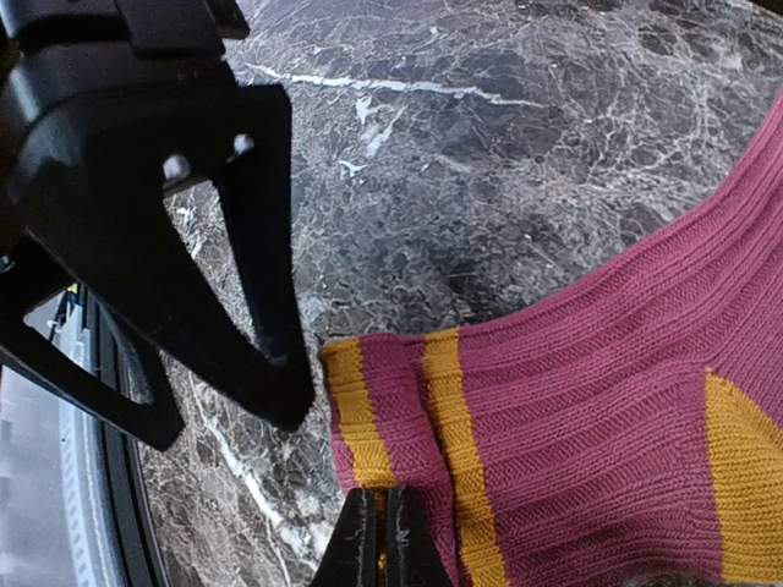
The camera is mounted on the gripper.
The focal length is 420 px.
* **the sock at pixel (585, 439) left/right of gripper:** right
